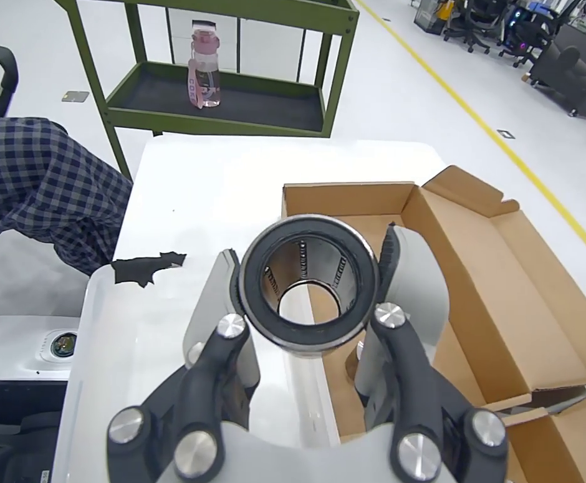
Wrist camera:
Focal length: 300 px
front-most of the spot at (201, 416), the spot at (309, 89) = the spot at (201, 416)
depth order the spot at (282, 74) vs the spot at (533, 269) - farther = the spot at (282, 74)
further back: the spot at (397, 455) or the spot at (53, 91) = the spot at (53, 91)
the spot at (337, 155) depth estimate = 58.4 centimeters
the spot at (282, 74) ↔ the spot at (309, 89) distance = 97.8 centimeters
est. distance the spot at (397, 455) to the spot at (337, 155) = 57.5 centimeters
